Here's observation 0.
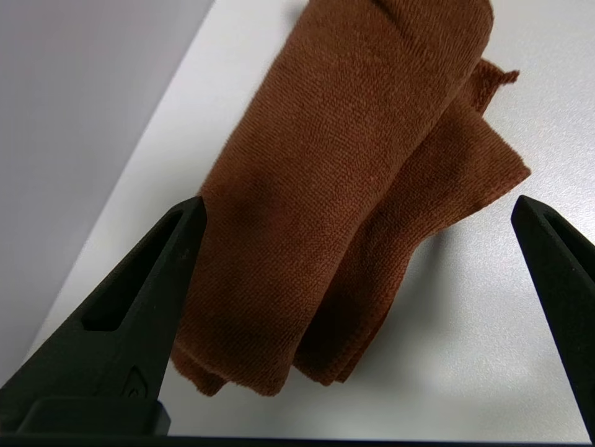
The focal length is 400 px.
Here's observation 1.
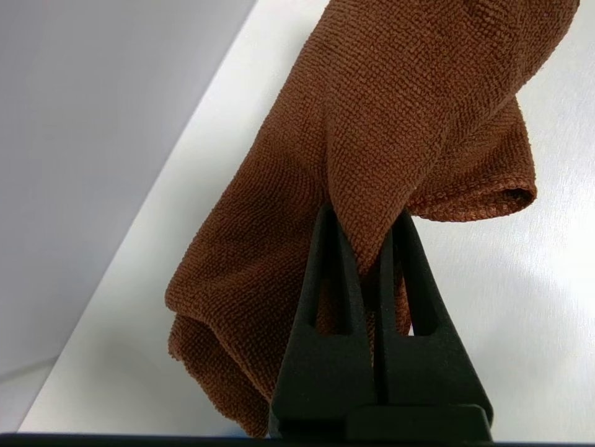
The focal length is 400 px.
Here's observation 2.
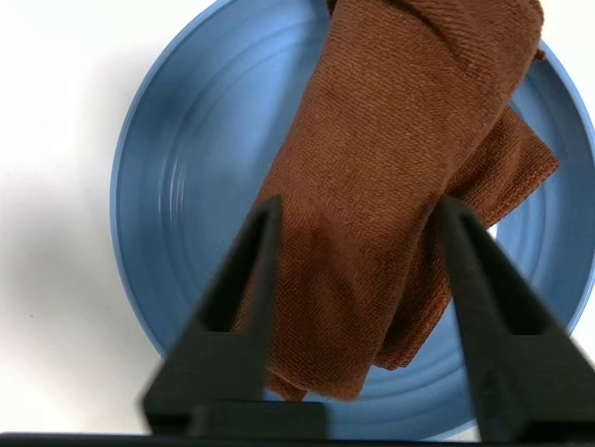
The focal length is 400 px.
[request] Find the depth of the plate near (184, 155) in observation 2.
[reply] 0.202 metres
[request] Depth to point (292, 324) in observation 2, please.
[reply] 0.146 metres
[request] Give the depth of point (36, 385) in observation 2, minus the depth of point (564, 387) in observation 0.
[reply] 0.091 metres
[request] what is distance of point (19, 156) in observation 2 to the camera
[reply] 0.236 metres
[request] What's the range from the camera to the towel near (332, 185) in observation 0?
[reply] 0.131 metres
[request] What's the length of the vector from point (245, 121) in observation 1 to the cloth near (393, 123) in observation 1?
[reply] 0.159 metres
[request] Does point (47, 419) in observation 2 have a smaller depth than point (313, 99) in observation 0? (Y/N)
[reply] N
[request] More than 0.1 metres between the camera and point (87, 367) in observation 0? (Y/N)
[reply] N
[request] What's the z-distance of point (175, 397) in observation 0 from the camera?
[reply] 0.202 metres
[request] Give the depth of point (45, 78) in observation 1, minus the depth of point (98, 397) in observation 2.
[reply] -0.066 metres
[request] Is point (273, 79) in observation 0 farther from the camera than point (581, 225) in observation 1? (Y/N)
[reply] N
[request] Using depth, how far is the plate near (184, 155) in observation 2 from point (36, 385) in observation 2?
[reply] 0.169 metres
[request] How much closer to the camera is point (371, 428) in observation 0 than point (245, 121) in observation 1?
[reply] 0.074 metres
